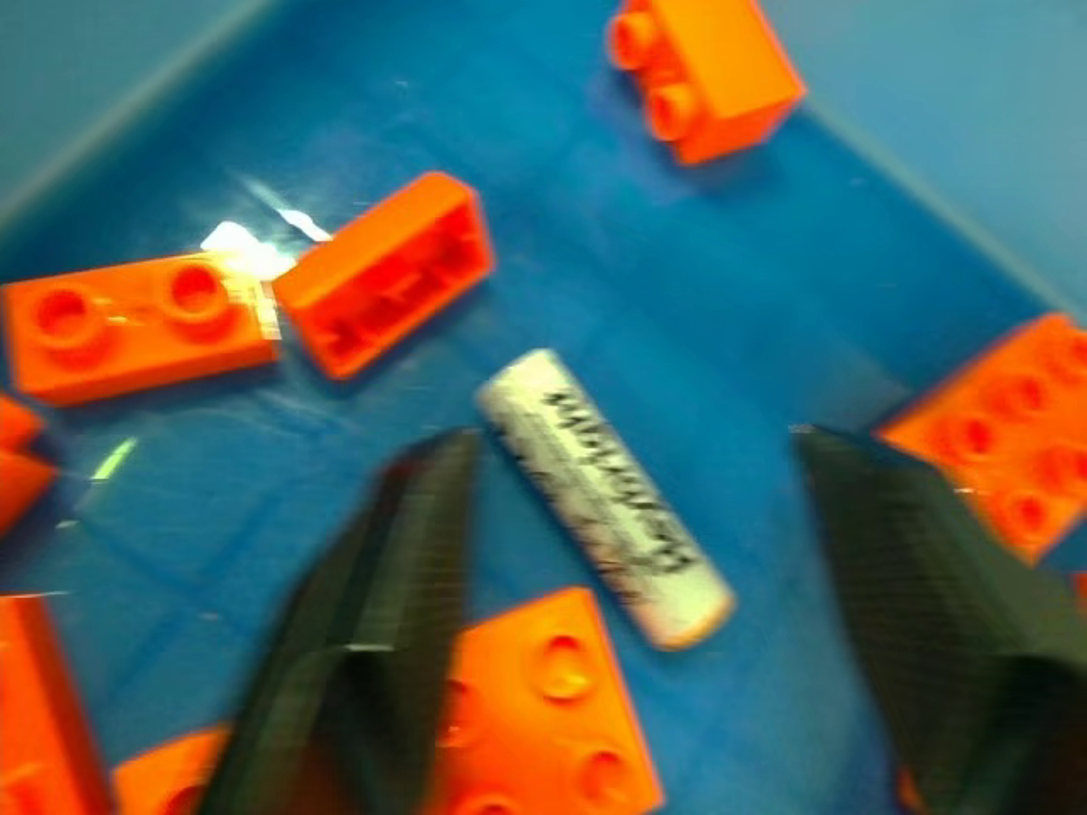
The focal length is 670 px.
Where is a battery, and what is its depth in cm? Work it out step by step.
Pixel: (605, 498)
Edge pixels: (506, 367), (705, 635)
Span in pixels = sqrt((705 - 506)^2 + (635 - 367)^2) = 334 px
Actual span ≈ 5.5 cm
Distance from the camera = focal length * actual span / span in pixels = 670 * 5.5 / 334 = 11.0 cm
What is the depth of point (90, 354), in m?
0.098
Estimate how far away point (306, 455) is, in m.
0.111
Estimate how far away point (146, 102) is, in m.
0.117
